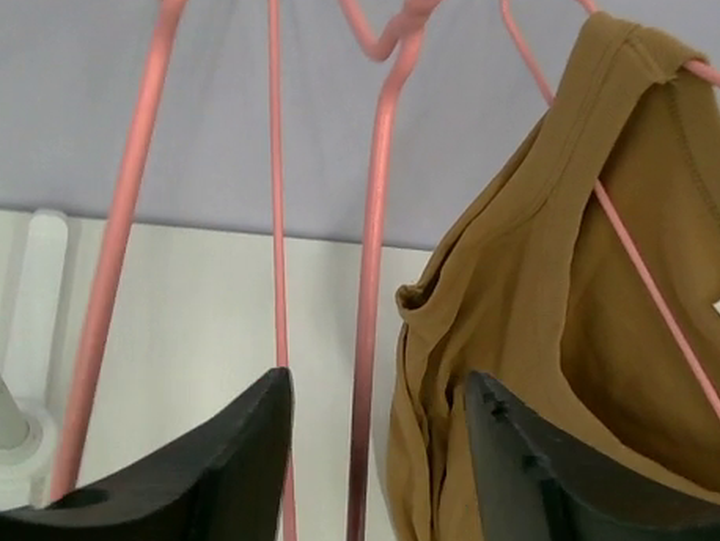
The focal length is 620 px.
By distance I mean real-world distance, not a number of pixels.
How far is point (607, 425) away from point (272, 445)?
26.0cm

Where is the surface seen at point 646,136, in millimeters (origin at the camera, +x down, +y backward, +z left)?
(-60, -272, -129)

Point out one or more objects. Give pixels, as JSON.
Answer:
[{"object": "bare hanger", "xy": [376, 241]}]

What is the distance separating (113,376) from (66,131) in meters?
0.189

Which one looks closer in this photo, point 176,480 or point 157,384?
point 176,480

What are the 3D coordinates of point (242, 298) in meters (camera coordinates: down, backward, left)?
(0.025, -0.557, 0.105)

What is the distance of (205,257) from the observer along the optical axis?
566mm

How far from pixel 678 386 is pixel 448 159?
10.87 inches

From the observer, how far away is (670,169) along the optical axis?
0.868ft

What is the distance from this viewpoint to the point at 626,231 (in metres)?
0.292

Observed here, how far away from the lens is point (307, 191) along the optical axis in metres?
0.536

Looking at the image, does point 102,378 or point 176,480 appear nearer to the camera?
point 176,480

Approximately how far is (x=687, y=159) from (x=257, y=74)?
27.3cm

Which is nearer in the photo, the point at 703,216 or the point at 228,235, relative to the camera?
the point at 703,216

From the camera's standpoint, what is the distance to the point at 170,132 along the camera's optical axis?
0.459 metres

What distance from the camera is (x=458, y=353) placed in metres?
0.436

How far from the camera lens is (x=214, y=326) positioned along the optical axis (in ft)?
1.759

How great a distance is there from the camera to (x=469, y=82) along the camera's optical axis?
43.0 cm
